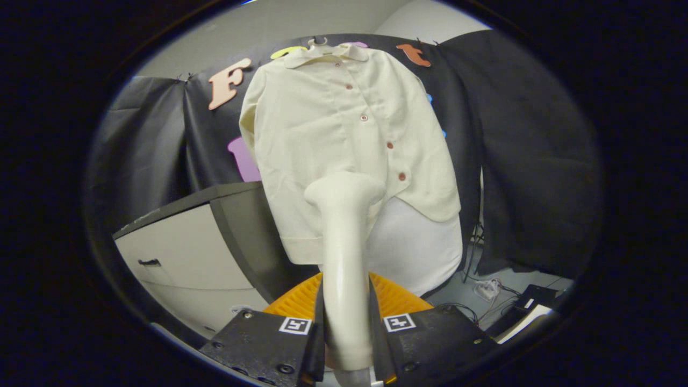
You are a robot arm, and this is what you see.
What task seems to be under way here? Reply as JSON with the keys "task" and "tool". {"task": "steaming or pressing a hanging garment", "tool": "smooth cream-coloured handheld device with a wide head"}
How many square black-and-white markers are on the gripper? There are two square markers on the gripper.
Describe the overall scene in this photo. A pale, long-sleeved buttoned garment hangs on a hanger in front of dark curtains, with colourful letter shapes behind it. A cabinet with a light front stands to the left, and cables lie on the floor to the right. A gripper with orange fingers is in the foreground, with a smooth cream-coloured object between its fingers.
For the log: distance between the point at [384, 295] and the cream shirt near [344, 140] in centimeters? Looks like 30.3 centimetres.
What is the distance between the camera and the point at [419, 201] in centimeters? The depth is 34.7 centimetres.
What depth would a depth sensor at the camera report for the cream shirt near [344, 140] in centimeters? Looks like 32.0 centimetres.
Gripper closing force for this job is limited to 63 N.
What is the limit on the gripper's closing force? The closing force is limited to 63 N.
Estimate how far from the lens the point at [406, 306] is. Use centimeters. About 8.6 centimetres.
